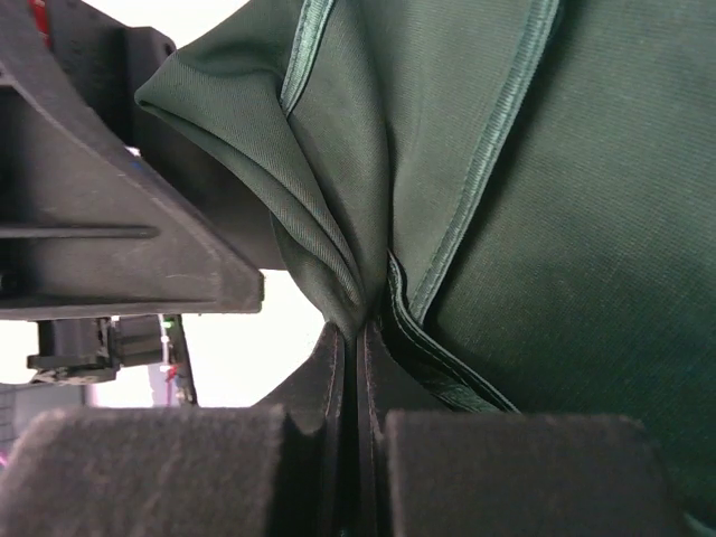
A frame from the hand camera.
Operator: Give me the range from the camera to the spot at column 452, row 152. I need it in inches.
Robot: Approximately 4.4 inches.
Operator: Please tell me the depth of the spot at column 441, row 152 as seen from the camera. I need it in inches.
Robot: Estimated at 4.5 inches.
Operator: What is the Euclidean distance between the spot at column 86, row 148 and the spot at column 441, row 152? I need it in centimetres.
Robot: Straight line: 9.3 centimetres.
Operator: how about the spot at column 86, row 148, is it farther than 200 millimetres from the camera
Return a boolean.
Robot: false
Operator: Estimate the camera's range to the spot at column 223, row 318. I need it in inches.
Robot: Around 13.2 inches.
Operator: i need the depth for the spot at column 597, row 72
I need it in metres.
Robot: I'd estimate 0.081 metres.
